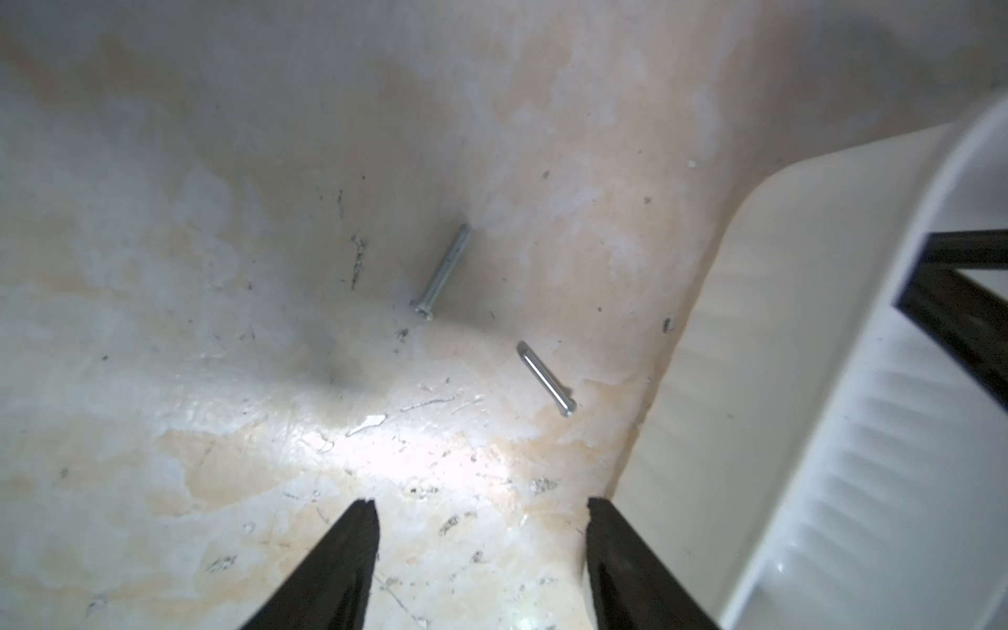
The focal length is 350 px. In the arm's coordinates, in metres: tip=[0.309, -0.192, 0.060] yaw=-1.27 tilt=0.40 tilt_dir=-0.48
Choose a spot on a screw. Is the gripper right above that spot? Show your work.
Screw: pixel (425, 305)
Where the gripper would land: (458, 430)
Gap right in the image ≈ -0.011 m
Gap up in the image ≈ 0.048 m
Image right, in the arm's axes = (cos(yaw), sin(yaw)) = (cos(-1.27), sin(-1.27)) = (0.296, -0.955)
Image up, in the arm's axes = (-sin(yaw), cos(yaw)) = (0.955, 0.296)
Move = gap right · image right + gap up · image up = -0.011 · (0.296, -0.955) + 0.048 · (0.955, 0.296) = (0.043, 0.025) m
New position = tip + move = (0.309, -0.192) + (0.043, 0.025) = (0.352, -0.167) m
Length of the move = √(0.043² + 0.025²) = 0.050 m
Lined up (within 0.02 m)? 0.050 ≥ 0.02, so no
